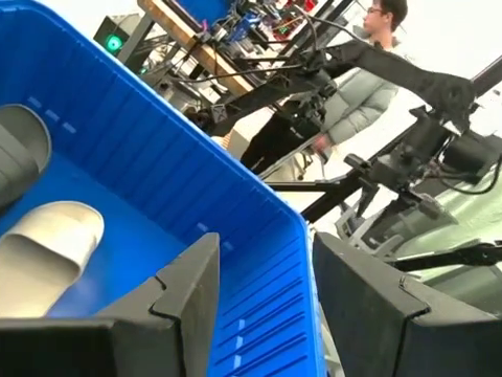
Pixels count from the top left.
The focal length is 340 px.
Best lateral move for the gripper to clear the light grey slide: right.
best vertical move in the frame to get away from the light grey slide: up
